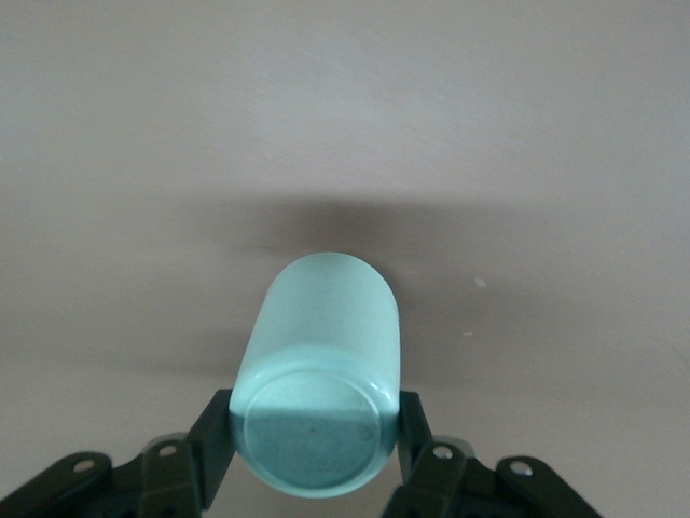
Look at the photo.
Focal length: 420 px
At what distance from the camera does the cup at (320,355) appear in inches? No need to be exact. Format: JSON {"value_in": 5}
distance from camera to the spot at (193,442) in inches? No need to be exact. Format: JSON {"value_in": 5}
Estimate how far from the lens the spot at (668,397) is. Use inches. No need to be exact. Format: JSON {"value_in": 10}
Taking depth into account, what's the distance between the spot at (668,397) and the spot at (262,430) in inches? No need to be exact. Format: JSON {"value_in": 10}
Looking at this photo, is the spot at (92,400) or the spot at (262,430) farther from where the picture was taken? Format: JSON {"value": "spot at (92,400)"}
